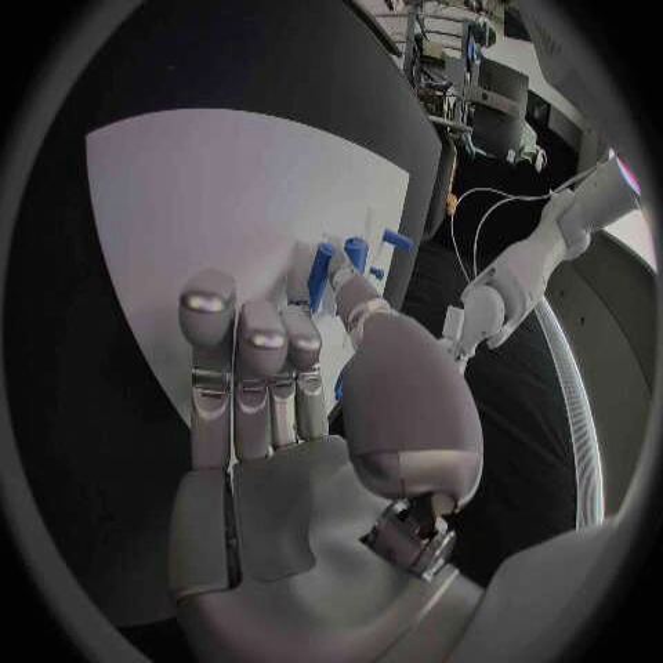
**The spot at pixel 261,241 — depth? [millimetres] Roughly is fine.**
approximately 103 millimeters

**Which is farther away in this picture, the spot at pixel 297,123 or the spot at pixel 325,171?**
the spot at pixel 325,171

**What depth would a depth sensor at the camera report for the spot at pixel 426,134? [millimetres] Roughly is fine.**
approximately 288 millimeters

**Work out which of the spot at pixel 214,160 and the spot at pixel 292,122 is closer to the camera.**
the spot at pixel 214,160

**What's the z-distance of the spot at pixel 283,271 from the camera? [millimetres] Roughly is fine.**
approximately 128 millimeters

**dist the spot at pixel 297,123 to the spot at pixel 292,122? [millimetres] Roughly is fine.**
approximately 5 millimeters

